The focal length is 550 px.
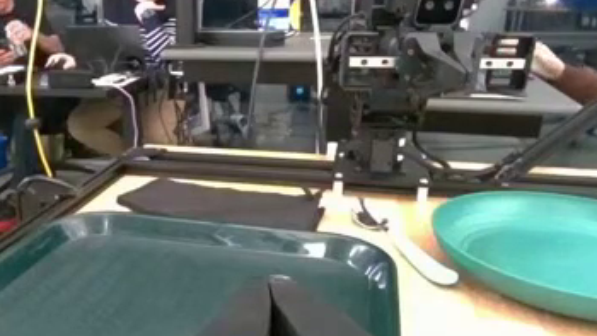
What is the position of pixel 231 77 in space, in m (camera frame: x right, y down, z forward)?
(-0.140, -0.183, 1.132)

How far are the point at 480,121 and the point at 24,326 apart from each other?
87.7 cm

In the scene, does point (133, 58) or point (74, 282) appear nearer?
point (74, 282)

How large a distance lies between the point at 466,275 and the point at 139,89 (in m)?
1.821

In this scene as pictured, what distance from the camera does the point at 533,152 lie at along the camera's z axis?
740mm

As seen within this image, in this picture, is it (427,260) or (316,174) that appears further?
(316,174)

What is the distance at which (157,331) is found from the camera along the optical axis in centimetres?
41.6

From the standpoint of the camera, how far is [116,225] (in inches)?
22.97

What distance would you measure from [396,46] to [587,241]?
11.31 inches

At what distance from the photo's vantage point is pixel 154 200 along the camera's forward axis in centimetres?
67.0

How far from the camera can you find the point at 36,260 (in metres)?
0.509

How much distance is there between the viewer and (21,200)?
650 mm

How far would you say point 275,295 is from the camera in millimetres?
94

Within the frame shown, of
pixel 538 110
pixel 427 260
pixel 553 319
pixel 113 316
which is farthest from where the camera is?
pixel 538 110

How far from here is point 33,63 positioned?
205.7 cm

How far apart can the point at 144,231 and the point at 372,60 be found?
299 mm

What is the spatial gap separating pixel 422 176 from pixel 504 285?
294mm

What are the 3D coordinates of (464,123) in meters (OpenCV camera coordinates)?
(0.293, -0.078, 1.066)

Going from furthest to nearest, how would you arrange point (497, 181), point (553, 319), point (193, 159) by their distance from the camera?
point (193, 159) → point (497, 181) → point (553, 319)

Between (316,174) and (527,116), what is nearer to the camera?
(316,174)

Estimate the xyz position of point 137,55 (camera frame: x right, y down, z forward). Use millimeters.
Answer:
(-688, -480, 2306)

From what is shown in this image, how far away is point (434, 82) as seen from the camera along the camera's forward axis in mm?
575

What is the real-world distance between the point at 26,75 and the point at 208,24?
3.834ft
